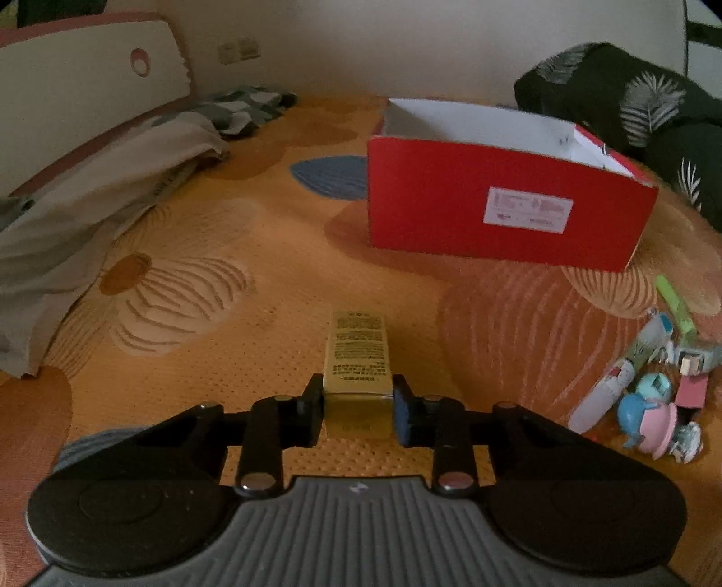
For the spot at column 195, row 51 and the spot at column 353, row 363, how much farther from the camera is the first? Answer in a sentence.
The distance from the camera to the spot at column 195, row 51 exceeds that to the spot at column 353, row 363 by 82.2 cm.
For the orange bedspread at column 217, row 234 and the small gold carton at column 357, row 356, how much farther from the camera is the first? Answer in a sentence.
The distance from the camera to the orange bedspread at column 217, row 234 exceeds that to the small gold carton at column 357, row 356 by 20.6 cm.
For the spot at column 126, row 157 and the spot at column 334, row 323, how much farther from the camera is the first? Answer in a sentence.
The distance from the camera to the spot at column 126, row 157 exceeds that to the spot at column 334, row 323 by 24.7 cm.
For the spot at column 568, row 386 and the spot at column 387, row 464, how much farther from the camera is the first? Answer in a sentence.
The distance from the camera to the spot at column 568, row 386 exceeds that to the spot at column 387, row 464 by 2.4 cm.
